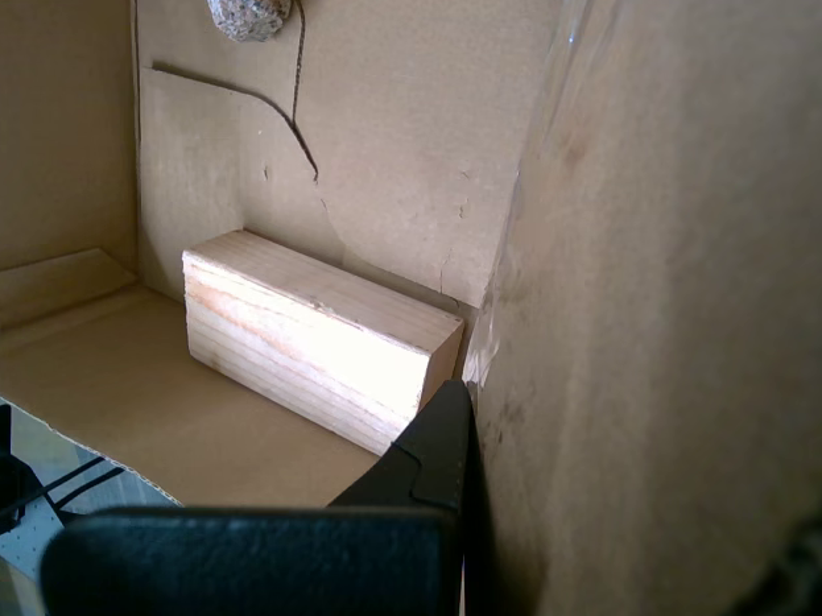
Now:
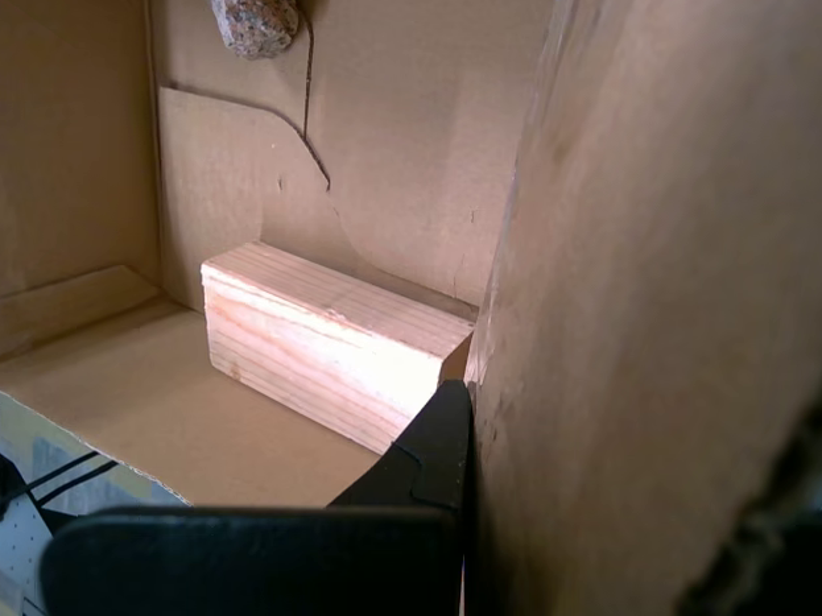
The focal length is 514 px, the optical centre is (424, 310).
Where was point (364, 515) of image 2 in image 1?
on the gripper
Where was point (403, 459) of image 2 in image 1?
on the gripper
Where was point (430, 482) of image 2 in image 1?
on the gripper
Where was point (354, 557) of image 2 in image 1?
on the gripper
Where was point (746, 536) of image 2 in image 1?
on the gripper
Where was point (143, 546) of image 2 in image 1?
on the gripper
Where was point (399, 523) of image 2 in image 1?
on the gripper
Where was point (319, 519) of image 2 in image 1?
on the gripper
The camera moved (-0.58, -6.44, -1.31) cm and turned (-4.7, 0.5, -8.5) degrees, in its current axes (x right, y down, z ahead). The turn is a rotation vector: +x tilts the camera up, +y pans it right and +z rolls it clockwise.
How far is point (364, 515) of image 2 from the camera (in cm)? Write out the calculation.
Same point in image 1: it moves with the camera, so can't triangulate
Estimated depth ≈ 3.4 cm
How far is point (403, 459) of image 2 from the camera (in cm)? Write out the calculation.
Same point in image 1: it moves with the camera, so can't triangulate
Estimated depth ≈ 6.8 cm
